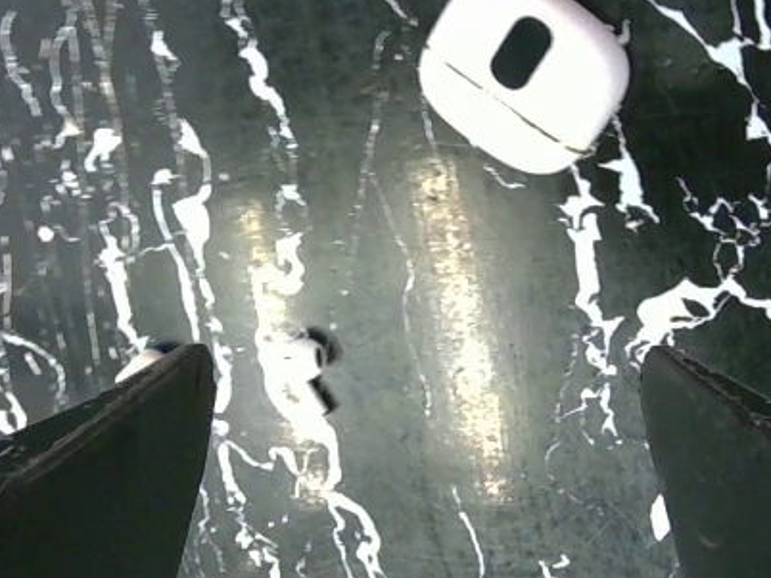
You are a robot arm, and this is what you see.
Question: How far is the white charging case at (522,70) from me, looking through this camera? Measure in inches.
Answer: The white charging case at (522,70) sits about 8 inches away.

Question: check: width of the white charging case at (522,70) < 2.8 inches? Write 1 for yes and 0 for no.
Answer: 1

